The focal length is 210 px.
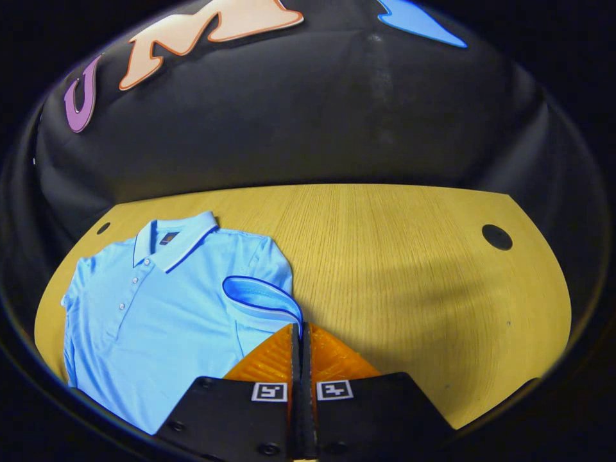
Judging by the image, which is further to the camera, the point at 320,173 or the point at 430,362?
the point at 320,173

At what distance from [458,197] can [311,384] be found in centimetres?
36.4

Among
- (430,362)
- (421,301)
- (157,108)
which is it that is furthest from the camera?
(157,108)

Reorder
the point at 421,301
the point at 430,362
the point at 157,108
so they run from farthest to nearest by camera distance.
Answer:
the point at 157,108, the point at 421,301, the point at 430,362

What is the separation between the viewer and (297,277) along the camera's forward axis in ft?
0.661

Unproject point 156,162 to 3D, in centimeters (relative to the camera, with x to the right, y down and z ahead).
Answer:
(-32.4, -17.1, 33.0)

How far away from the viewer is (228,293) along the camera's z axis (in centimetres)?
17.5

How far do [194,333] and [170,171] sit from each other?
1.227 feet

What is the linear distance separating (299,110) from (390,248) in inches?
9.79

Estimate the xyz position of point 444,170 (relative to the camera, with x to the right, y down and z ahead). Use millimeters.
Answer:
(248, -125, 296)

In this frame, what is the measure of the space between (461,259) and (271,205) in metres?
0.279

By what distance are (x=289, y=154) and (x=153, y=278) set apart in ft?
0.976

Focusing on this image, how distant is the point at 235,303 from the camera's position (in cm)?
15.9

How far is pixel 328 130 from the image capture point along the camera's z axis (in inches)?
10.87

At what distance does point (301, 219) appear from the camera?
0.277 meters

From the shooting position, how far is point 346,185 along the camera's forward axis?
1.121ft

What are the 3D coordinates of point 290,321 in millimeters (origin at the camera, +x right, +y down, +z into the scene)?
(-13, 81, 147)

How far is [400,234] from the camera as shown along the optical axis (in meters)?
0.232

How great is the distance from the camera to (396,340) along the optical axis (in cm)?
13.5

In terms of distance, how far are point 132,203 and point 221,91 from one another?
0.480 meters

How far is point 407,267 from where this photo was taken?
19.3cm

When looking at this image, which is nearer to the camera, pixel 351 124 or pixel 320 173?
pixel 351 124

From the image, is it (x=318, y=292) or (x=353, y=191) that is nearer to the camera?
(x=318, y=292)
